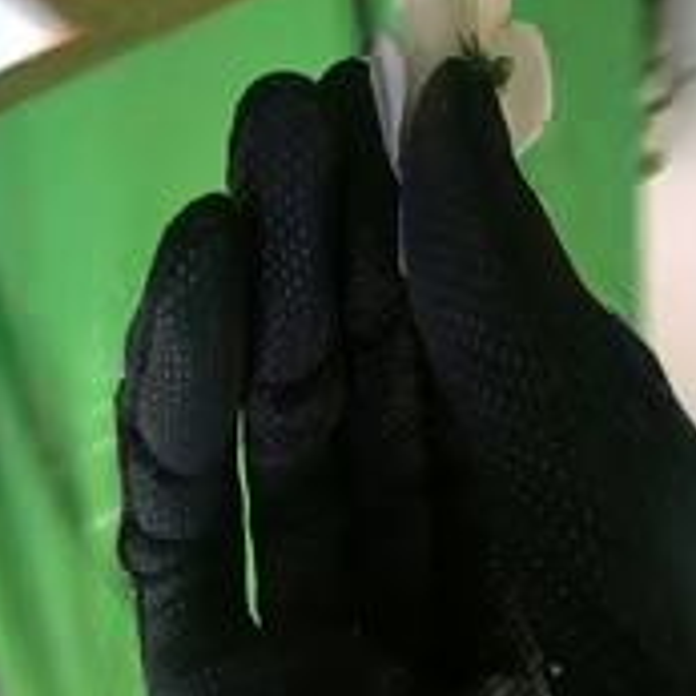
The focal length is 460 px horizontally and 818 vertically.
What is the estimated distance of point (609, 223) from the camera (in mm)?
1395

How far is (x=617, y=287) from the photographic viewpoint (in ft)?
4.72

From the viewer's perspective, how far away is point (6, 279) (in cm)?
111.0

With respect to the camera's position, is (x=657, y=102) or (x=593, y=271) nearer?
(x=593, y=271)

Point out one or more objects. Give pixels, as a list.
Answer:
- white flower [529,86]

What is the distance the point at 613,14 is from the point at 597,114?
15.3cm

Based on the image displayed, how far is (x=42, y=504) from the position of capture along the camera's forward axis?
1165 mm

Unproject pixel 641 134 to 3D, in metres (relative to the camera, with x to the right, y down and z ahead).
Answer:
(0.876, -0.358, 1.346)

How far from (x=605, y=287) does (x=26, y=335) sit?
1.65 metres

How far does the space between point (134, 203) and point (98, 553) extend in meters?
0.54

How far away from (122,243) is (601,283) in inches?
55.09

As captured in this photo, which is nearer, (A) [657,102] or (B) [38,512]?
(B) [38,512]

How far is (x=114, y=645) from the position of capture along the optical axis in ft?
4.09

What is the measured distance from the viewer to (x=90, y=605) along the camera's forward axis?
1.22 metres

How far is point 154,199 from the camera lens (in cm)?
115.1

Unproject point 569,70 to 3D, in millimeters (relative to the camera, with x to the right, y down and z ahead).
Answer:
(632, -447, 1299)

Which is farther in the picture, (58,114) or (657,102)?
(657,102)

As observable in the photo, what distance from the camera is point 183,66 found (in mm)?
1119
